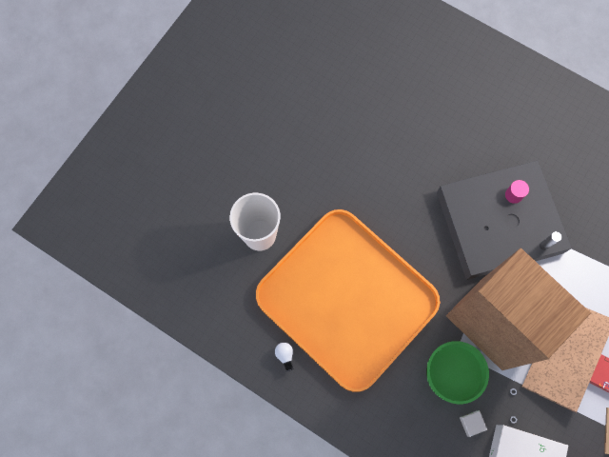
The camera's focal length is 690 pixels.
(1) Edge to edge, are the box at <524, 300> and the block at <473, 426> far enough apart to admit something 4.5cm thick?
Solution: Yep
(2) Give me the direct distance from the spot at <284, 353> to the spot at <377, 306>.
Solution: 16.9cm
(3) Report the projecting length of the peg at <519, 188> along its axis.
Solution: 3.3cm
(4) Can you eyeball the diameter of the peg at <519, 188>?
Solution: 2.9cm
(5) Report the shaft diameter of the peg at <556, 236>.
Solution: 1.5cm
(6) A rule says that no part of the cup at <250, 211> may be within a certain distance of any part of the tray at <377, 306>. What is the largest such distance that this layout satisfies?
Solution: 2.9cm
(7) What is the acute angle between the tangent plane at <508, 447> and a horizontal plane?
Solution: 0 degrees
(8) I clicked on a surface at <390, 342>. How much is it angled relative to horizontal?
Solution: 0 degrees
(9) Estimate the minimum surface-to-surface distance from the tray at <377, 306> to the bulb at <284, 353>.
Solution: 1.0cm
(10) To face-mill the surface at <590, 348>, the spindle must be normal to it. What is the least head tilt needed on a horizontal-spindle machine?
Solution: 76 degrees
